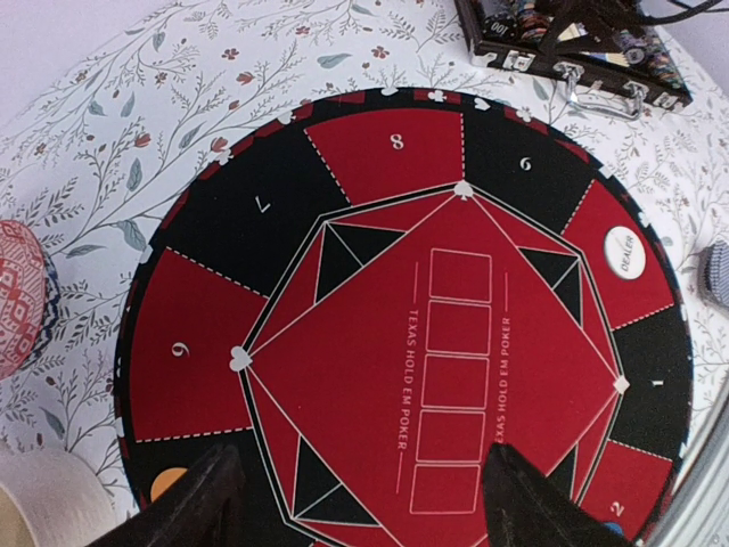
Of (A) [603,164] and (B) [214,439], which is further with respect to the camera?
(A) [603,164]

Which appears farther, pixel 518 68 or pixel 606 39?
pixel 518 68

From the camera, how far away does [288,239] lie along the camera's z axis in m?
0.27

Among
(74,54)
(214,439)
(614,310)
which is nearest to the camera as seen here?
(214,439)

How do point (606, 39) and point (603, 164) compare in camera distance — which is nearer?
point (606, 39)

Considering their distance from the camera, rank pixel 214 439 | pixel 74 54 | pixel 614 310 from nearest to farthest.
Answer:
pixel 214 439
pixel 614 310
pixel 74 54

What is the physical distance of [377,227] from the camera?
0.27 m

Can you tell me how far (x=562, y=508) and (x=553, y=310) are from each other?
231mm

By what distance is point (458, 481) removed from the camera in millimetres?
228

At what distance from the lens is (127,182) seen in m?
0.27

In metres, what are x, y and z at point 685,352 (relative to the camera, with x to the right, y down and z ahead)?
(0.295, 0.076, 0.262)

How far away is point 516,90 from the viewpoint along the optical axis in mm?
324

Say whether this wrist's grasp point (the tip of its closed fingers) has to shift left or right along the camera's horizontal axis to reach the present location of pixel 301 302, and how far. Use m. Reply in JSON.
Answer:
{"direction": "left", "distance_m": 0.040}

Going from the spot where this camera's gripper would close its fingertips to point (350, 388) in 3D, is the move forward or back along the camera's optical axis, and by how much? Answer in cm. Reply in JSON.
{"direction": "forward", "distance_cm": 14.8}

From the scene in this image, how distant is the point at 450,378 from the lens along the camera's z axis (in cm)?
24.7

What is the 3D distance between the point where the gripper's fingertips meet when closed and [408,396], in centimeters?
15.5

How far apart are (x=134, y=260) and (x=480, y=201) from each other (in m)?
0.27

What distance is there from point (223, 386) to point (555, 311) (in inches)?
9.48

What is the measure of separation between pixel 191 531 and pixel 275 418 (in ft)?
0.58

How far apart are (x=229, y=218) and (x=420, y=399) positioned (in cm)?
18.3

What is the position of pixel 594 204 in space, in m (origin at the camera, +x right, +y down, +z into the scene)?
(0.202, -0.056, 0.293)

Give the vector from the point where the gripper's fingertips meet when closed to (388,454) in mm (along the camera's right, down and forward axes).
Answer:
(18, 67, 137)

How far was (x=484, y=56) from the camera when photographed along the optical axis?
314mm

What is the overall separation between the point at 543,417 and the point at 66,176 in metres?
0.44

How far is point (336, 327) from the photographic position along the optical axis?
0.25 metres

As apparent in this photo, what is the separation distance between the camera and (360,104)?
0.30 m

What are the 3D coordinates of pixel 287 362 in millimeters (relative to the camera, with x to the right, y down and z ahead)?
(-48, 60, 243)
